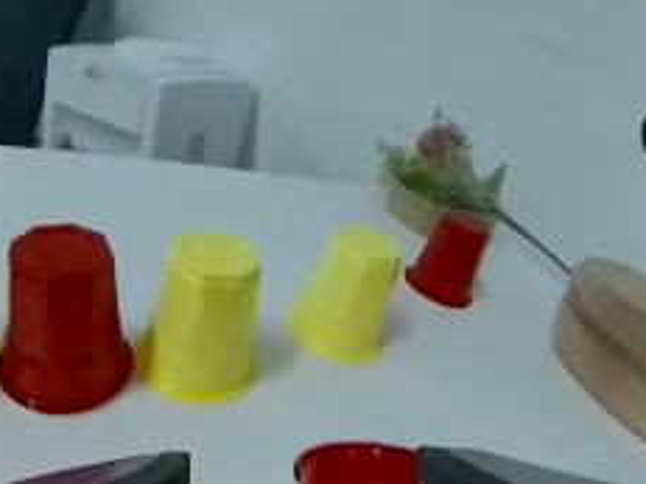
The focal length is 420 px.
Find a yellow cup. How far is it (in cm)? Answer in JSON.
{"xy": [194, 351], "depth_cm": 20.9}
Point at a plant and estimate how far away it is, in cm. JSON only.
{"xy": [437, 169], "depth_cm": 54.2}
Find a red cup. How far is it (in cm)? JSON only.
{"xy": [65, 362], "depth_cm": 17.8}
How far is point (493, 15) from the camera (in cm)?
64.1
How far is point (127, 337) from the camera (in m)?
0.25
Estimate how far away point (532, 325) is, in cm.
40.8
